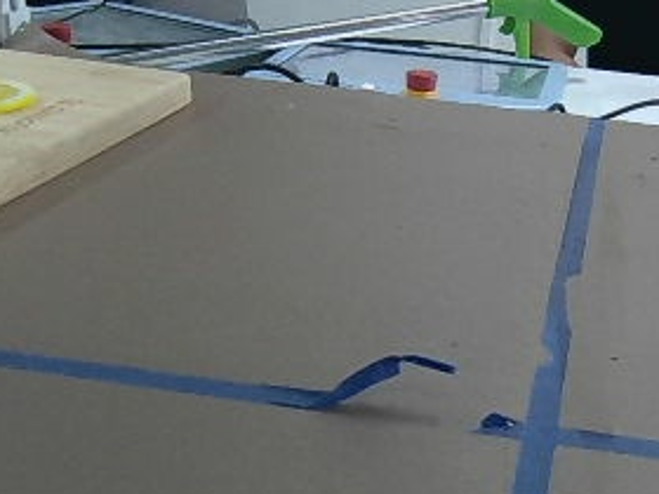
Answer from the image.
The point at (43, 403) and the point at (203, 276): which is further from the camera?
a: the point at (203, 276)
b: the point at (43, 403)
a
